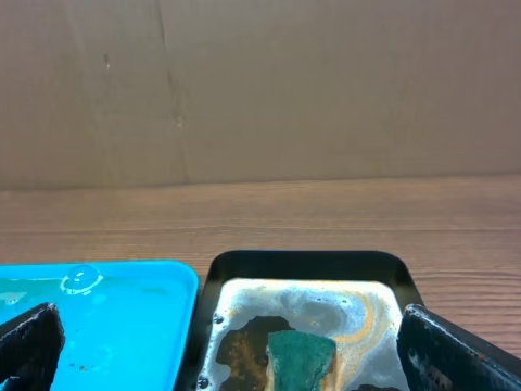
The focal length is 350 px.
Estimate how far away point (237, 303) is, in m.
0.35
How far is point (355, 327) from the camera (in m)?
0.31
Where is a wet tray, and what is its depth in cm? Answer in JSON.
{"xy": [335, 294], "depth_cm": 34.8}
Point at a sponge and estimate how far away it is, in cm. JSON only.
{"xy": [300, 351], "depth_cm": 26.4}
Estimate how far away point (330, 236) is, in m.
0.46
